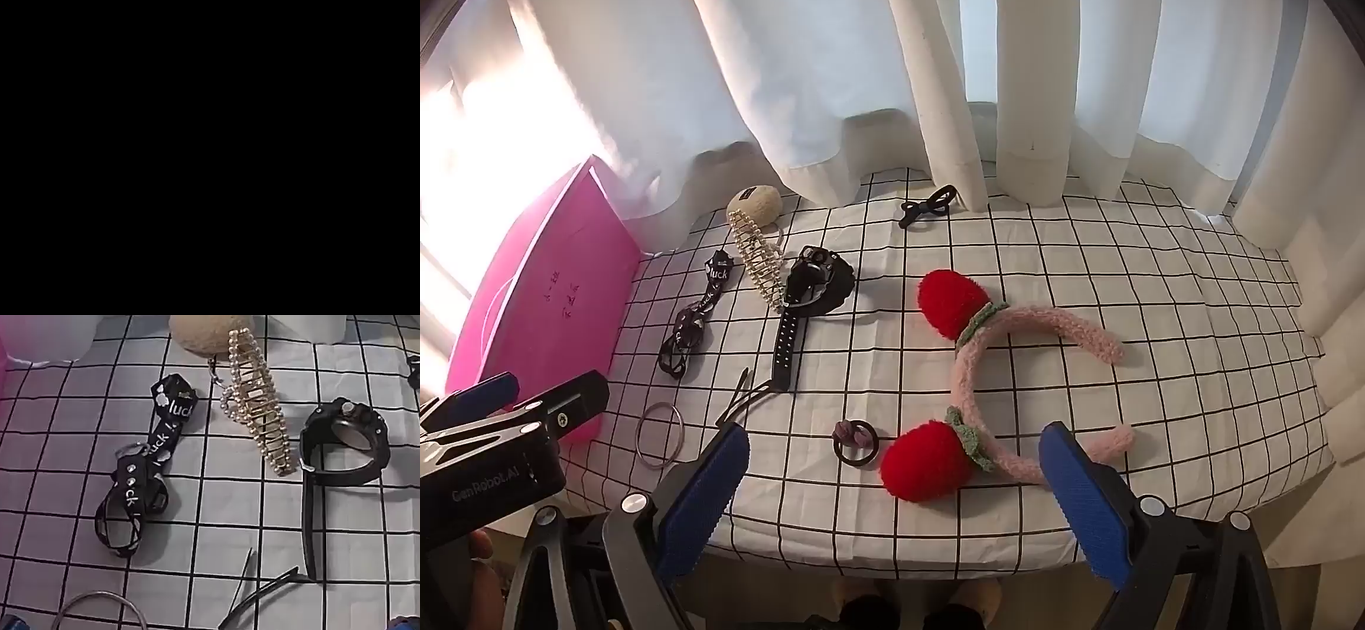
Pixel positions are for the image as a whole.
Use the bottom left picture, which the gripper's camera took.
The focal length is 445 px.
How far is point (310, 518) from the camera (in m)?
0.310
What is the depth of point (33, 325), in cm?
37.3
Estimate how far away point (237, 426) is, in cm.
36.2
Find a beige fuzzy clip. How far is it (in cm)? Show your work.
Position in the image: (208, 320)
Endpoints: (168, 326), (254, 326)
Span in pixels = 254 - 168 = 86 px
Physical span ~ 7.7 cm
Distance from the camera = focal length * physical span / span in pixels = 445 * 7.7 / 86 = 39.8 cm
